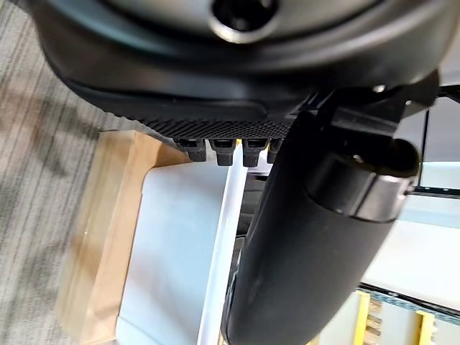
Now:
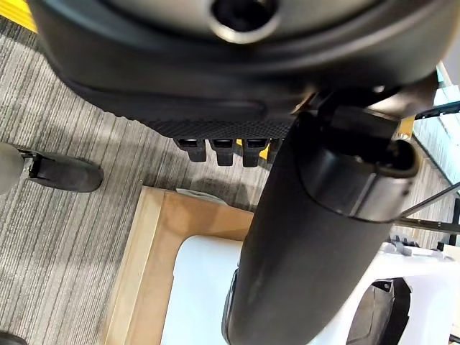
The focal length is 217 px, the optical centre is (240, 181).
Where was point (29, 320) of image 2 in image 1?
out of view
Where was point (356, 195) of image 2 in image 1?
on the gripper
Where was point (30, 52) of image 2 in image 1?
out of view
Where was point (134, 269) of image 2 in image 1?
[104, 192]
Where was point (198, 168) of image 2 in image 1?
hidden
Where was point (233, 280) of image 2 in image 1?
on the gripper
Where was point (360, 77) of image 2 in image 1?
on the gripper
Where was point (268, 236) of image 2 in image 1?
on the gripper
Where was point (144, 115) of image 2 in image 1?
on the gripper
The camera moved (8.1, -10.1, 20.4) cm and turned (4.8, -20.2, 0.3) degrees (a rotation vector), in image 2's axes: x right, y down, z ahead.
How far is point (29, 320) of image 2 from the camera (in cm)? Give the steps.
In image 1: out of view, so can't triangulate
Estimated depth ≈ 42.3 cm
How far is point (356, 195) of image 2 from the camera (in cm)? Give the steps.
In image 1: it moves with the camera, so can't triangulate
Estimated depth ≈ 6.0 cm
